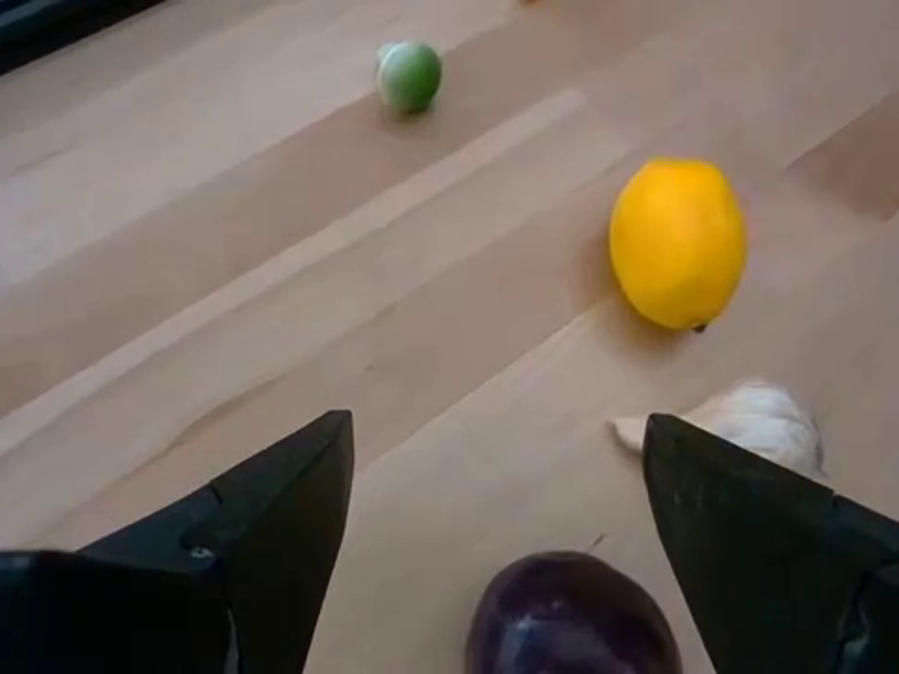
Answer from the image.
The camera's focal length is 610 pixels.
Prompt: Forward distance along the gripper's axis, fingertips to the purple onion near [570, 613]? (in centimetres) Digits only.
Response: 4.5

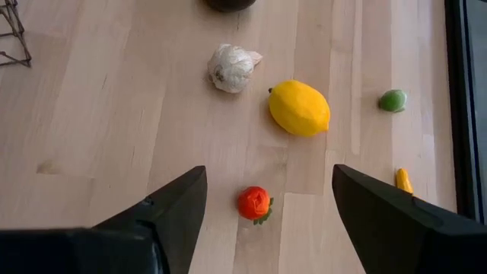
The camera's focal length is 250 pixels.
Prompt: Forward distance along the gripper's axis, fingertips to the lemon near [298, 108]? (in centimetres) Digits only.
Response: 14.0

